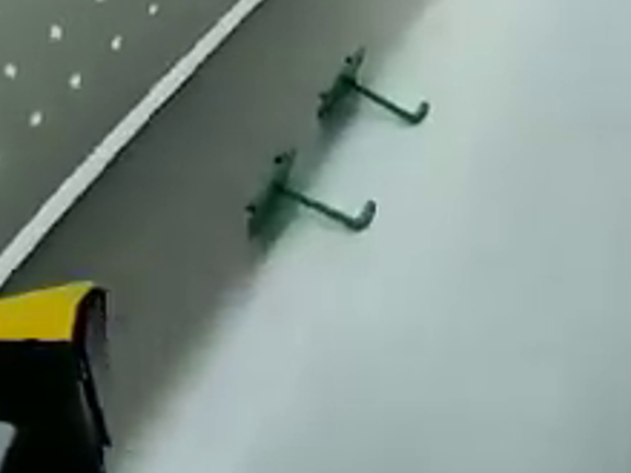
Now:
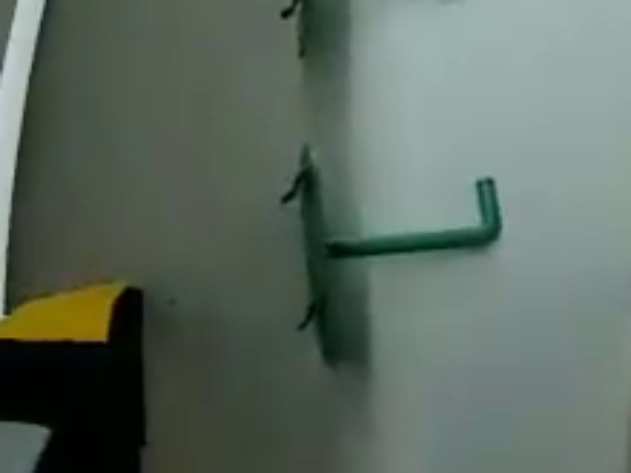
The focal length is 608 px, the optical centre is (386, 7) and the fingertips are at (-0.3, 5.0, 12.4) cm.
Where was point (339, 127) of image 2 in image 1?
[318, 153]
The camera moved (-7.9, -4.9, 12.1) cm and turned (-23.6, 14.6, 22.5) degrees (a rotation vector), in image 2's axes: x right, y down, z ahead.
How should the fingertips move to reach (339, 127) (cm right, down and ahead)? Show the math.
In image 1: (318, 153)
Lens distortion: small
Without the rotation = (318, 153) rotated by (23.6, -14.6, -22.5) degrees = (173, -48)
Shift in y = -48 − 127 = -175 px
Pixels from centre = -48 − 7 = -55 px
Depth = (focal length × move down − pixels from centre × move ahead) / shift = (608 × (-4.9) − (-55) × 12.1) / (-175) = (-2979.2 − (-665.5)) / (-175) = -2313.7 / (-175) = 13.2 cm
Right of the camera = (x − centre x) × depth / focal length = (339 − 386) × 13.2 / 608 = -1.0 cm
Down from the camera = (y − centre y) × depth / focal length = (127 − 7) × 13.2 / 608 = 2.6 cm
Offset = (right, down, depth) − fingertips = (-1.0, 2.6, 13.2) − (-0.3, 5.0, 12.4) = (-0.7, -2.4, 0.8) cm
Between the fingers? no
